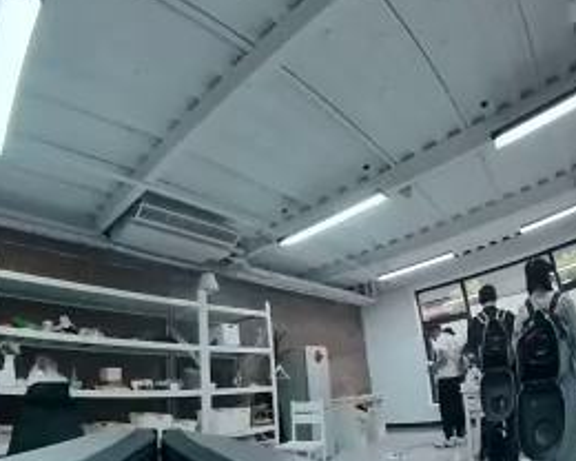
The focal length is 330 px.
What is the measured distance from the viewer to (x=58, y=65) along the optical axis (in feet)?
5.579

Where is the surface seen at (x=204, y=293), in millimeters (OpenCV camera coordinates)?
(-826, 647, 3360)

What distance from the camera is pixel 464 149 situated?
10.221 feet

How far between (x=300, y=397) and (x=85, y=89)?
4056 millimetres

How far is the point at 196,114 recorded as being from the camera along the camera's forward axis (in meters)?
2.288

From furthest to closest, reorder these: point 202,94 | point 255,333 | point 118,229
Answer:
1. point 255,333
2. point 118,229
3. point 202,94

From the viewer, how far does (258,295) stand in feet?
16.484

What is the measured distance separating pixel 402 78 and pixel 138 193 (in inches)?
91.38

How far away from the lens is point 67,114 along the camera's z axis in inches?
80.85

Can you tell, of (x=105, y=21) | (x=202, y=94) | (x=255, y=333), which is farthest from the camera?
(x=255, y=333)

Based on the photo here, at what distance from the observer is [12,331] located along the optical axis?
5.772 ft

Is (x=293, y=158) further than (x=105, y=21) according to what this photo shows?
Yes

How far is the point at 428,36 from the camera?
2.213m

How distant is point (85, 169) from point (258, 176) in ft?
5.380

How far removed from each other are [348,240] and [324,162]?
2.032 m

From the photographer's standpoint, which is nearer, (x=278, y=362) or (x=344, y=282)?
(x=278, y=362)

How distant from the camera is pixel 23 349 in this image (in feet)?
7.143

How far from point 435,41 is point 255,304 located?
3.842 meters

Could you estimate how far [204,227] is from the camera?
11.635ft

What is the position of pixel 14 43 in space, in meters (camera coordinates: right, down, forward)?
(-1.169, -0.930, 1.123)

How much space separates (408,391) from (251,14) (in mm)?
5977

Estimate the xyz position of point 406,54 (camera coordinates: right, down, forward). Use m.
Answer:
(0.866, -1.194, 2.329)

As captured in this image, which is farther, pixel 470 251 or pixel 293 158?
pixel 470 251
